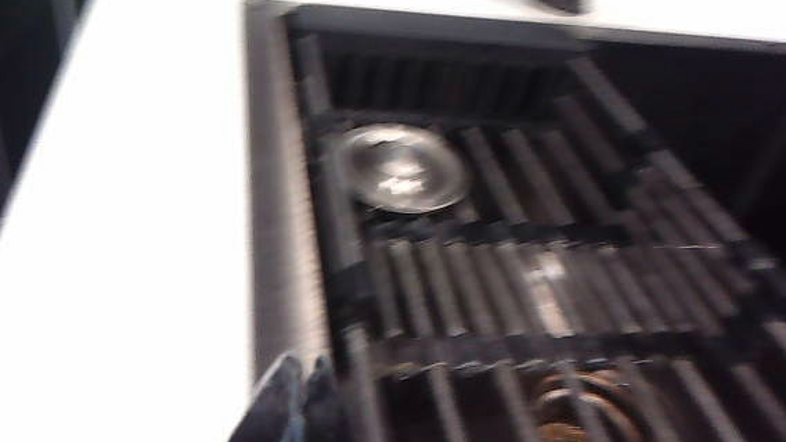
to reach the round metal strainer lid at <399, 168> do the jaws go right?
yes
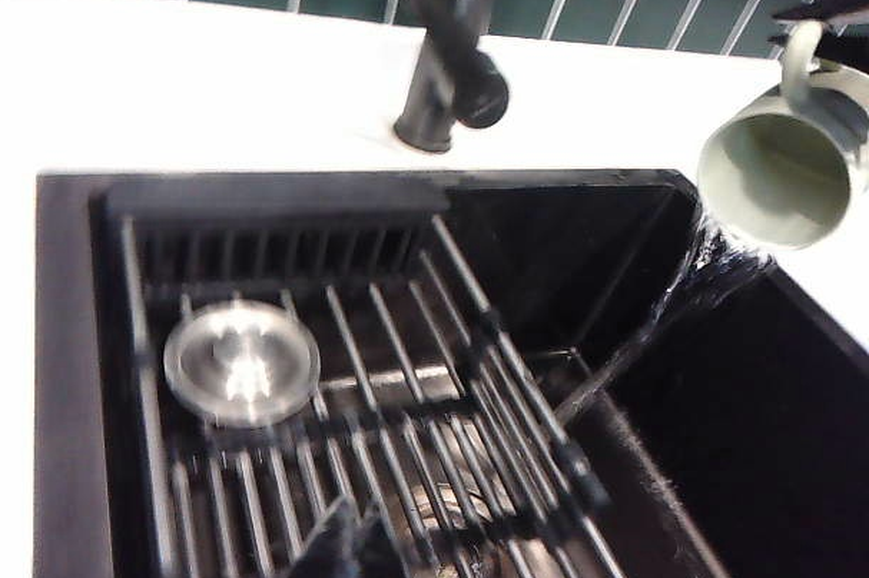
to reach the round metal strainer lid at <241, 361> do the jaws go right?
no
